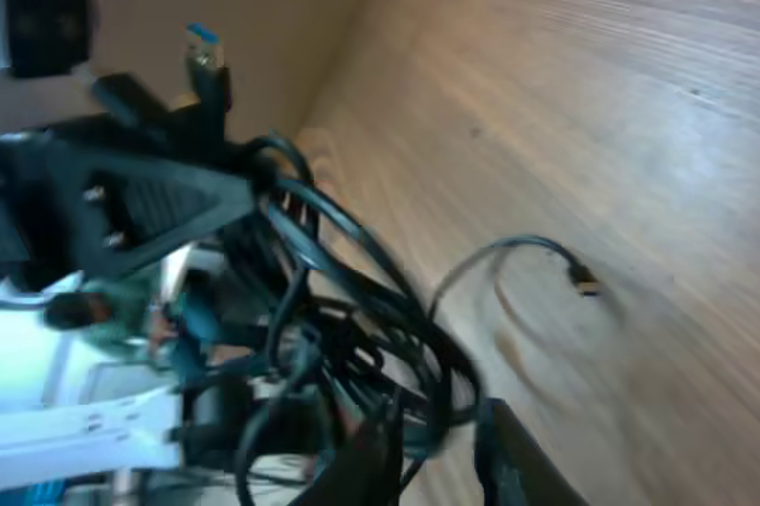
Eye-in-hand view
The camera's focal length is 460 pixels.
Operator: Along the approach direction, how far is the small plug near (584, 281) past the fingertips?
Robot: 21.1 cm
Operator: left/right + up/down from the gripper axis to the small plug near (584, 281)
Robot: right by 9.7 cm and down by 8.0 cm
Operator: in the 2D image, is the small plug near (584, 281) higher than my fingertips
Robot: yes
